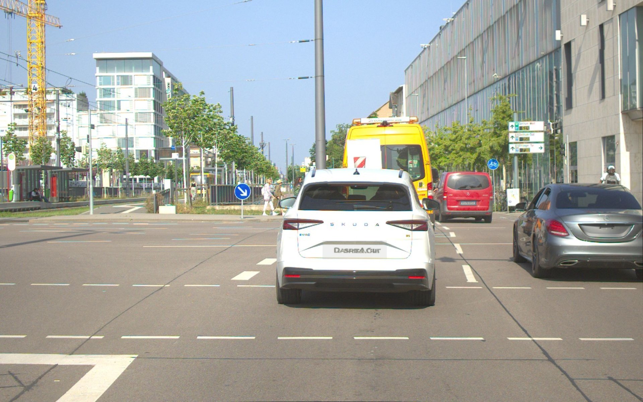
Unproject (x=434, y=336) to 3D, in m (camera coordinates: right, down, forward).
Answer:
(1.10, 1.32, 10.95)

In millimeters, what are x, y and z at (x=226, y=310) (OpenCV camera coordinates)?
(-1049, 1281, 13001)

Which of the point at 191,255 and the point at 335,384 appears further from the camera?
the point at 191,255

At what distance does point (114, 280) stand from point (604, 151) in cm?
4527

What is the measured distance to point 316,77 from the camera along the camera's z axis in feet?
159

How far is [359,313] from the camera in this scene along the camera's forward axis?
12.8m

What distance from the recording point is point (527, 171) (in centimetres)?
7962

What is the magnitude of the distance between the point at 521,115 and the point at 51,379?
58014 millimetres

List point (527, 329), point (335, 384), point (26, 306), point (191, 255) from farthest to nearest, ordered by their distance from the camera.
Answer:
1. point (191, 255)
2. point (26, 306)
3. point (527, 329)
4. point (335, 384)

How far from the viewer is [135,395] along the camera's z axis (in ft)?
26.6

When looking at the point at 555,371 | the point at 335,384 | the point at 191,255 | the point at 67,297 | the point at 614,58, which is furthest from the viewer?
the point at 614,58

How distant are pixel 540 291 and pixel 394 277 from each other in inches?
158

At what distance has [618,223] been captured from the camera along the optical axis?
1575 centimetres

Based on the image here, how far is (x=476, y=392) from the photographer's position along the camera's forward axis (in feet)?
27.5

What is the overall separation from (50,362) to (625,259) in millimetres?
9036

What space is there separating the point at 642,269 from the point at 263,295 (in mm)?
5309

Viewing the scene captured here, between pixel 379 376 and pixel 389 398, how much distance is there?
65 centimetres

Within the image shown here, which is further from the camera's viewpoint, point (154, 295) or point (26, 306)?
point (154, 295)

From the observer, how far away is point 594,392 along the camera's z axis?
823 cm

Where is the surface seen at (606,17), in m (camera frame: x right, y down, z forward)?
(14.26, -8.84, 57.03)

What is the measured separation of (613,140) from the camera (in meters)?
56.3

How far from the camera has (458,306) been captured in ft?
44.6

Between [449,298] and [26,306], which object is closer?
[26,306]
